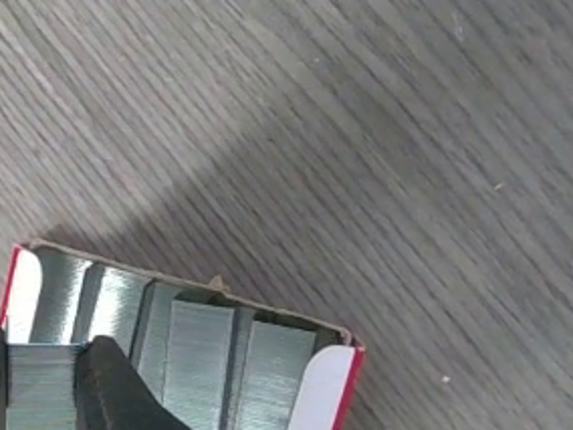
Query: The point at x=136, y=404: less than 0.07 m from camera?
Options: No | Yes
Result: No
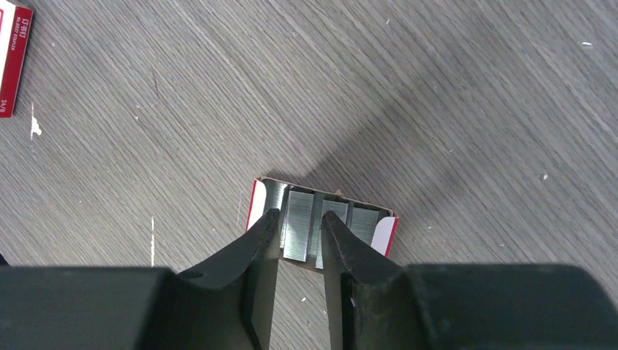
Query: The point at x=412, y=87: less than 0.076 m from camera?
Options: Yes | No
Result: No
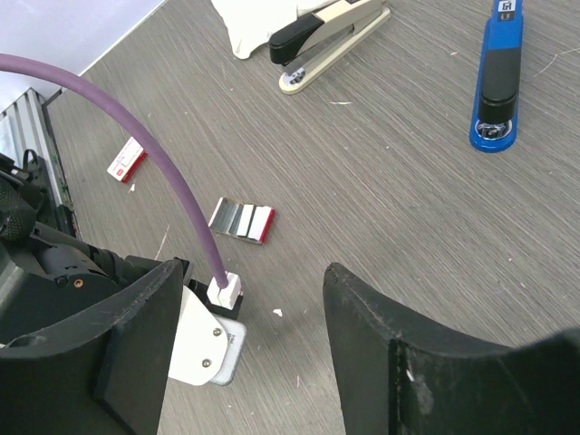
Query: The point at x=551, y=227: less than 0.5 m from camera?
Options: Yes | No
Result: Yes
